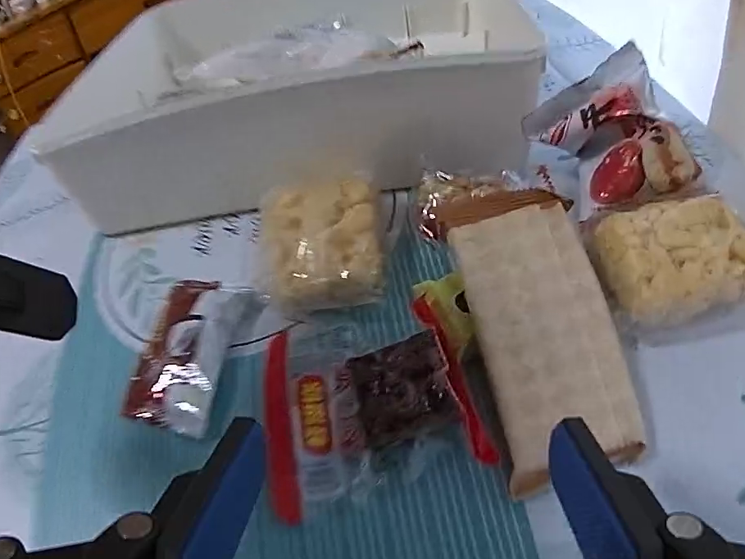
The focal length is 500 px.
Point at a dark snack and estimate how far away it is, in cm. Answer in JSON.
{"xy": [374, 393], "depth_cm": 19.7}
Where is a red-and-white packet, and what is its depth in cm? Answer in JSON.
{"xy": [620, 138], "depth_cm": 24.7}
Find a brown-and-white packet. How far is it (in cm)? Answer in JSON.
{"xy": [181, 364], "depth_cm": 21.9}
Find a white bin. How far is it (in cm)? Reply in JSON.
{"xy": [283, 147], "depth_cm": 26.2}
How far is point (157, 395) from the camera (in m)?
0.215
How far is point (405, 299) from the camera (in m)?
0.247
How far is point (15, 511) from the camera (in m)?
0.184
